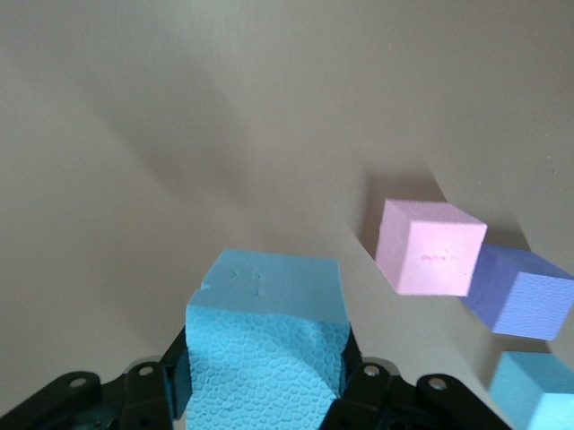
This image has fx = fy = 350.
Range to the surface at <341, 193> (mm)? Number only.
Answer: 310
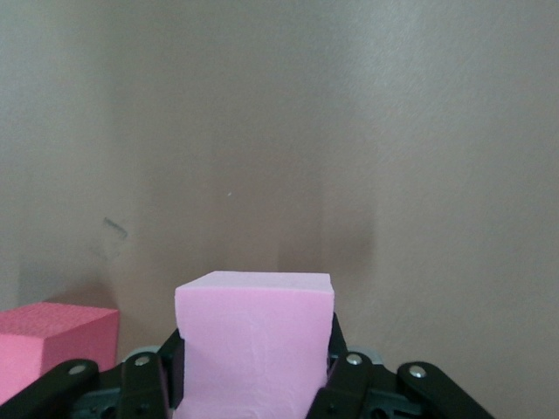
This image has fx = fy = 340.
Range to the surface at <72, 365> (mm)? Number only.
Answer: 107
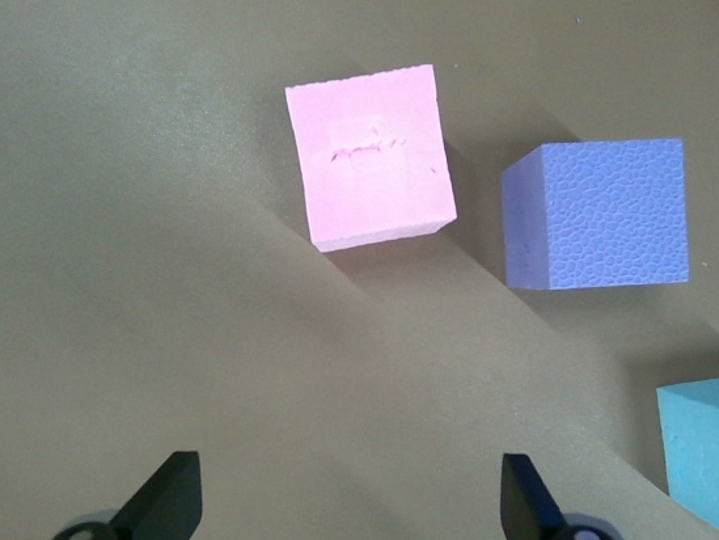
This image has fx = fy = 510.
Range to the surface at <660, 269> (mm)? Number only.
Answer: 205
